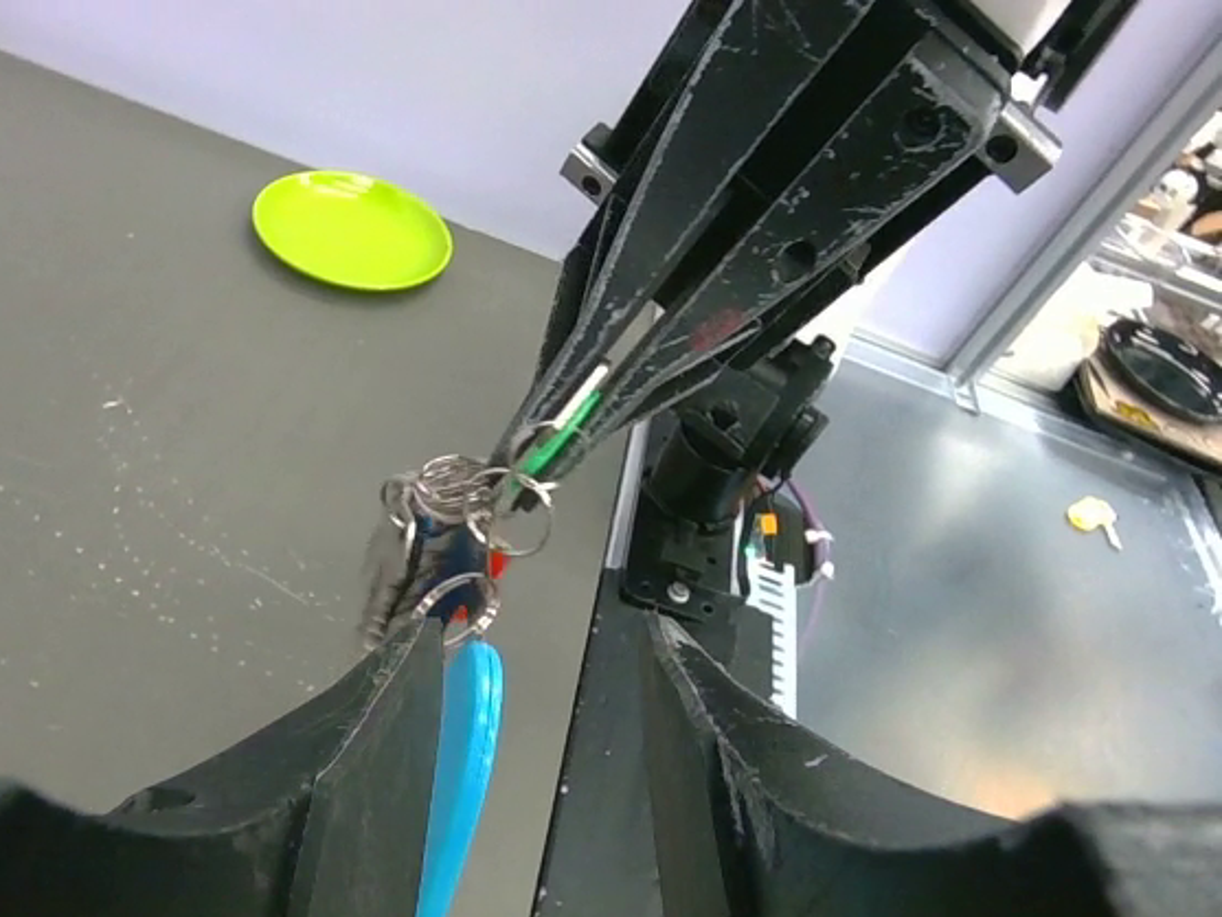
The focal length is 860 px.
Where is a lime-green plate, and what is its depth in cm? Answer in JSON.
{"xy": [347, 229], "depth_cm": 67.8}
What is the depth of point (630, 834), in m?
0.427
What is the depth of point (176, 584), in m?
0.445
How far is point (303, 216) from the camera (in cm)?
67.0
